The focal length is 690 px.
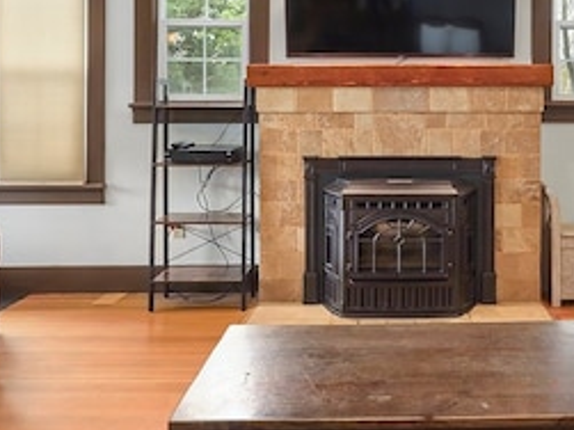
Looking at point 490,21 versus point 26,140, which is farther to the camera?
point 26,140

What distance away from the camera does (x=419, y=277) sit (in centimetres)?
395

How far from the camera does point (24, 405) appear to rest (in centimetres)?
319

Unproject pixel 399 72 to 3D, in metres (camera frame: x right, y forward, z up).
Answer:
(0.67, 4.02, 0.85)

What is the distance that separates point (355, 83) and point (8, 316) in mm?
2378

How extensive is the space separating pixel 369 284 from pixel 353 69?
1.26 metres

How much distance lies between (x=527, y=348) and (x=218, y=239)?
2832mm

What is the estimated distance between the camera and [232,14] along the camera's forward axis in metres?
4.51

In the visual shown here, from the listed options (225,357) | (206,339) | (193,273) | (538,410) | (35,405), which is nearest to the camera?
(538,410)

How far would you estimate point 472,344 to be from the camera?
85.0 inches

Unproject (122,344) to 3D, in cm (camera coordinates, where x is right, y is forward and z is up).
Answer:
(-79, 385, -63)

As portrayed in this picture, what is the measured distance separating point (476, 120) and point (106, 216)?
244 cm

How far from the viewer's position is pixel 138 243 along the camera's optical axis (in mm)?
4765

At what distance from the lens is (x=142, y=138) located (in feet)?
15.3

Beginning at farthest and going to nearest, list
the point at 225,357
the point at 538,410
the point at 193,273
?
1. the point at 193,273
2. the point at 225,357
3. the point at 538,410

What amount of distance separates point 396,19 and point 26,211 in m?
2.66

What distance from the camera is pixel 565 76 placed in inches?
168

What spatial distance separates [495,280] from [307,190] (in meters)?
1.26

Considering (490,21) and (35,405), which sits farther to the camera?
(490,21)

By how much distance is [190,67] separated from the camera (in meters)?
4.59

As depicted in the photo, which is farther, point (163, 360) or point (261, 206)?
point (261, 206)

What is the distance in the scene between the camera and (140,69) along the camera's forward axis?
4.56 metres

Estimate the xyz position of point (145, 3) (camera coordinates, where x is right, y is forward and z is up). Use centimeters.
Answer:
(-88, 450, 136)
